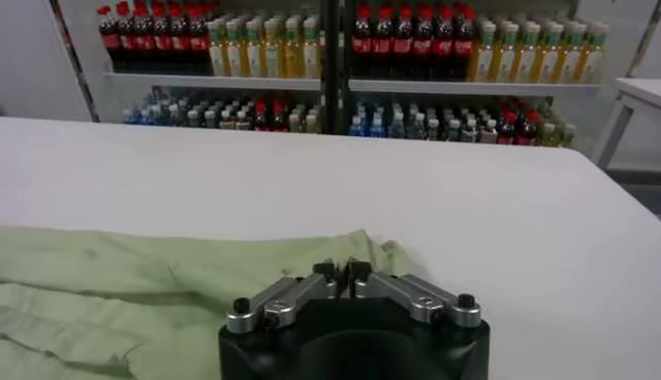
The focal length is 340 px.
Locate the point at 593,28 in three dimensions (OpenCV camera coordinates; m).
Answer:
(0.883, -0.566, 1.143)

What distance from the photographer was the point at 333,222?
42.0cm

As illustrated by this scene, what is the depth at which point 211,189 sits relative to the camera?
0.48 meters

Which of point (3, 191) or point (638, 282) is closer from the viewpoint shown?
point (638, 282)

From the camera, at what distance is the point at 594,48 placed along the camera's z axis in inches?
45.59

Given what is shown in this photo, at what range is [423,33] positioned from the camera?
1.20 metres

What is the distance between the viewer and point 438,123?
131.5cm

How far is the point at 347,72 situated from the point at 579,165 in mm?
880

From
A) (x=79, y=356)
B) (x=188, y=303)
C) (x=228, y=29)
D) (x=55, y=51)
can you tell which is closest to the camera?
(x=79, y=356)

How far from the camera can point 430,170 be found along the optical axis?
530 millimetres

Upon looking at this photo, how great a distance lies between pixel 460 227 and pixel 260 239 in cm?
23.9

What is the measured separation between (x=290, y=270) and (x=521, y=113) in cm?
135.4

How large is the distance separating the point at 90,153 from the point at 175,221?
0.944 ft

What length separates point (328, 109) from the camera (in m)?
1.24

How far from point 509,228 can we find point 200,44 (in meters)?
1.29

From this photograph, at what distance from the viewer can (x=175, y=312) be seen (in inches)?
12.11

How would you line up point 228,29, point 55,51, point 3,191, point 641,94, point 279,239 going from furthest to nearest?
1. point 55,51
2. point 228,29
3. point 641,94
4. point 3,191
5. point 279,239

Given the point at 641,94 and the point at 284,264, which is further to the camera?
the point at 641,94

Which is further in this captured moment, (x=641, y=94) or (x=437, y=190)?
(x=641, y=94)

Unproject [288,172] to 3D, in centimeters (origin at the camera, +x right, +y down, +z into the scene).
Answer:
(-6.8, -3.4, 52.2)

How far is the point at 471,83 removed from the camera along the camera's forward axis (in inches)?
49.10

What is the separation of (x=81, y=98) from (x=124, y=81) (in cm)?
111.7

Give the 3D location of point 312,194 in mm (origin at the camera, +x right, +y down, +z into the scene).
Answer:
(-29, -1, 472)
